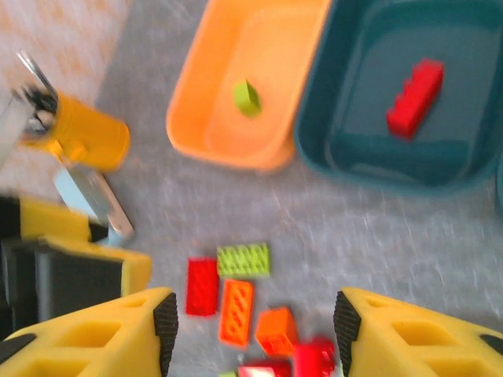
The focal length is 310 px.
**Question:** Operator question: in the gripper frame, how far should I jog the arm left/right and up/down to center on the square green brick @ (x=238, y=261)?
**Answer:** To center the square green brick @ (x=238, y=261) on the tool axis, the gripper moves 0.7 inches left and 6.1 inches down.

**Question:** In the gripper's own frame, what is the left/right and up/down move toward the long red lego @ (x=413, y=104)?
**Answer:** 5.6 inches right and 0.7 inches up should do it.

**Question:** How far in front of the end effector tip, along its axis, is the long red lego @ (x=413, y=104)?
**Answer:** 8.2 inches forward.

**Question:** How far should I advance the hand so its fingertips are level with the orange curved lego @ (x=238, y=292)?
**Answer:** 7.2 inches in the pointing direction.

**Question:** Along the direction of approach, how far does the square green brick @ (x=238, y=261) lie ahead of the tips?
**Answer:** 8.1 inches more.

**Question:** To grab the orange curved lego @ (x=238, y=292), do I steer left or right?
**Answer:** For the orange curved lego @ (x=238, y=292), it's left.

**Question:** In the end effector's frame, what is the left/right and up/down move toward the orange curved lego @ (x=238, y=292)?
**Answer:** To line the gripper up with the orange curved lego @ (x=238, y=292) in its own frame, it should move 0.7 inches left and 7.1 inches down.

